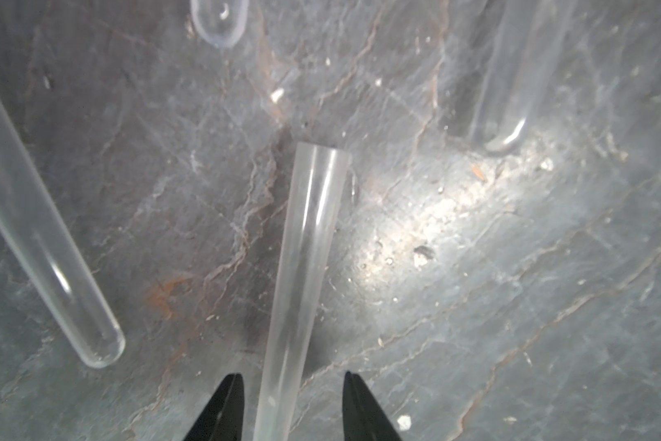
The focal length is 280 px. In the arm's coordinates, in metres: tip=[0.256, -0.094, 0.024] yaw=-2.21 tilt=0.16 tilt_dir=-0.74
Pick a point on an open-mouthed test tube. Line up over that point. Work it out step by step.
Open-mouthed test tube: pixel (298, 296)
Where the gripper would land: (291, 360)
Gap right in the image ~ 0.003 m
Gap up in the image ~ 0.027 m
Image right, in the arm's axes = (cos(yaw), sin(yaw)) = (cos(-2.21), sin(-2.21)) = (-0.597, -0.803)
Image up, in the arm's axes = (-sin(yaw), cos(yaw)) = (0.803, -0.597)
Move = gap right * image right + gap up * image up = 0.003 * (-0.597, -0.803) + 0.027 * (0.803, -0.597) = (0.020, -0.019) m
New position = tip + move = (0.256, -0.094) + (0.020, -0.019) = (0.276, -0.113) m
Distance to move = sqrt(0.020**2 + (-0.019)**2) = 0.028 m
Already lined up (within 0.02 m)? 0.028 >= 0.02, so no
